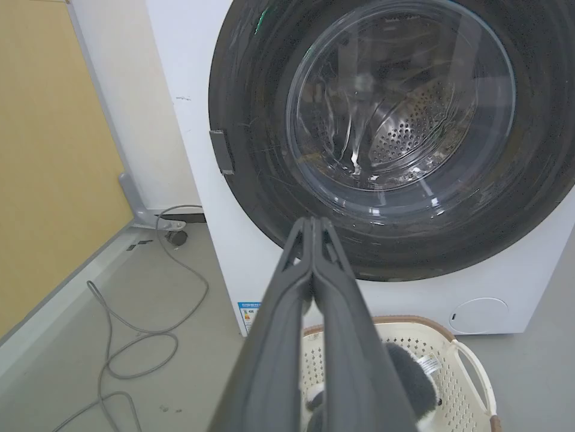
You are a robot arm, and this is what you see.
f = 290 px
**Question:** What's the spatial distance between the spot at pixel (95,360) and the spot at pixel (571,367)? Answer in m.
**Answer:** 1.049 m

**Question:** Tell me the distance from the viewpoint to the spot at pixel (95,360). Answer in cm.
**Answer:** 73.3 cm

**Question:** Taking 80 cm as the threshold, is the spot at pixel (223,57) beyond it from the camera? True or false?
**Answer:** false

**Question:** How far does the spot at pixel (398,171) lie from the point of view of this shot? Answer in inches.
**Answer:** 18.2 in

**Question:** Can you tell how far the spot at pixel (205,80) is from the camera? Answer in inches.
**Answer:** 15.4 in

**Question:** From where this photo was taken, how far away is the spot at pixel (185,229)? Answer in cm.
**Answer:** 119.6 cm

